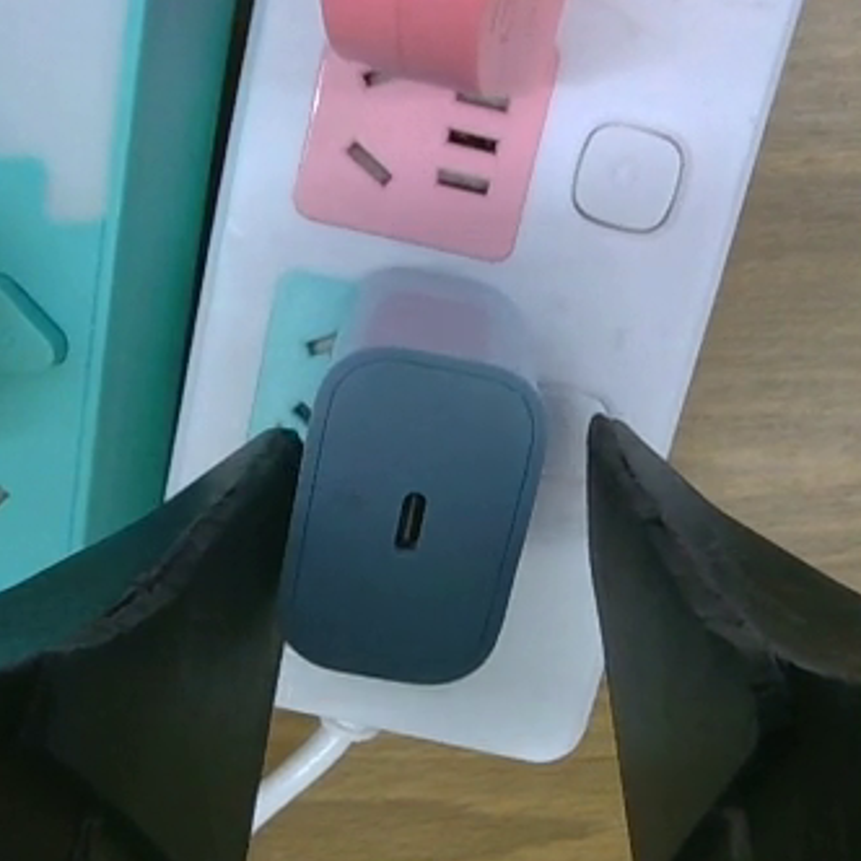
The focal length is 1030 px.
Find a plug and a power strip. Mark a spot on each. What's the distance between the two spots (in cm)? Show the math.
Plug: at (426, 436), depth ≈ 11.9 cm
Power strip: at (605, 232), depth ≈ 15.3 cm
Difference across the image ≈ 3.6 cm
Depth difference = 15.3 - 11.9 = 3.4 cm
Total distance = sqrt(difference across the image^2 + depth difference^2) = sqrt(3.6^2 + 3.4^2) = 5.0 cm
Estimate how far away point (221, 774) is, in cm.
10.2
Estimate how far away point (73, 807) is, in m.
0.07
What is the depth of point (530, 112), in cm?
14.7
